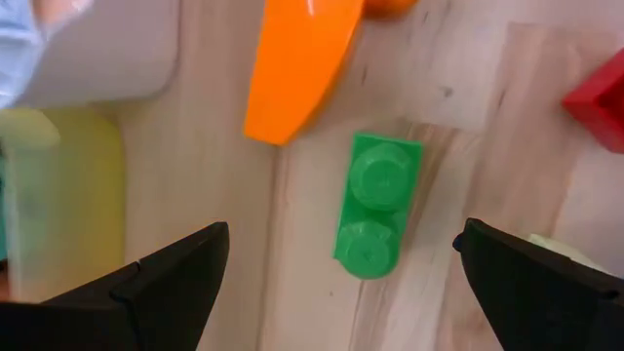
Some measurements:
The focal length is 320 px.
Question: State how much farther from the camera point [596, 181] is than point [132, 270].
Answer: 7.5 centimeters

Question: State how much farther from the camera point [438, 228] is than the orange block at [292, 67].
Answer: 3.5 centimeters

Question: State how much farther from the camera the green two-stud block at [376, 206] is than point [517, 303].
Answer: 5.0 centimeters

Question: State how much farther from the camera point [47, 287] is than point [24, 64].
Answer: 5.2 centimeters

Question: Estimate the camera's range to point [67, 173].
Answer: 14.2 centimeters

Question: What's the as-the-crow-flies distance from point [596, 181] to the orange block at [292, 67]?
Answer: 14.8 centimeters

